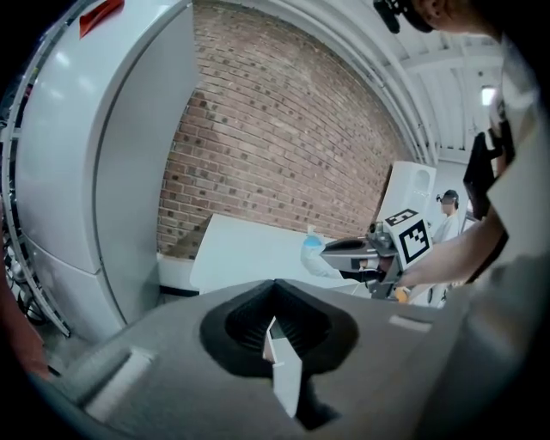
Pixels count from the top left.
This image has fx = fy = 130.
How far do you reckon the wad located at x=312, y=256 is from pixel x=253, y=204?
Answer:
0.729 m.
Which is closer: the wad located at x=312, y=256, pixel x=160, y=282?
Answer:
The wad located at x=312, y=256.
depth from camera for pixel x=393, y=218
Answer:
0.178 m.
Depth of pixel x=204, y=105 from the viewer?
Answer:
0.570 m.
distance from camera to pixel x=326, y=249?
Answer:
0.213 m.
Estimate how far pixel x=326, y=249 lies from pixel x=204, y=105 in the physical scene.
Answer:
0.957 m.
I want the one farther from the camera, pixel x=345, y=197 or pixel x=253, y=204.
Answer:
Pixel x=345, y=197.
